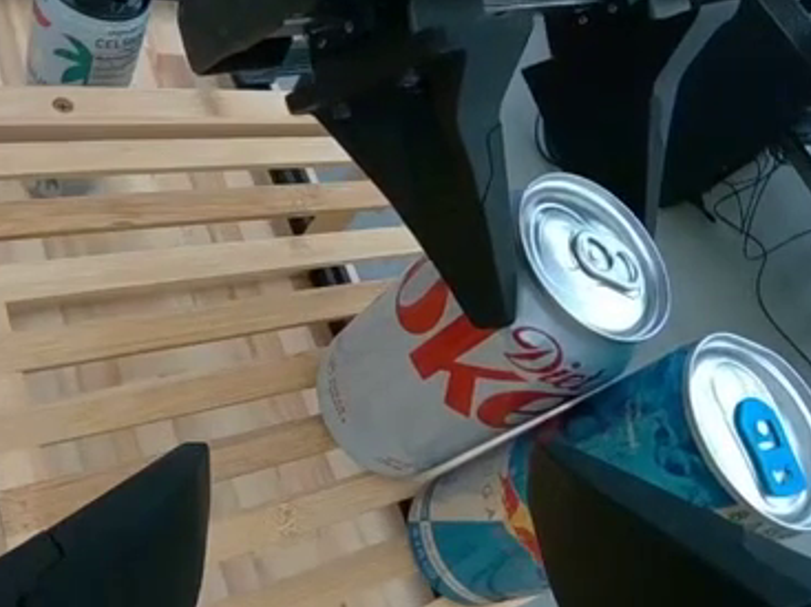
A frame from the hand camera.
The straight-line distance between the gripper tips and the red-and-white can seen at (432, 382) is 11.6 centimeters.
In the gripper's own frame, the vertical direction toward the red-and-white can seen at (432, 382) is down.
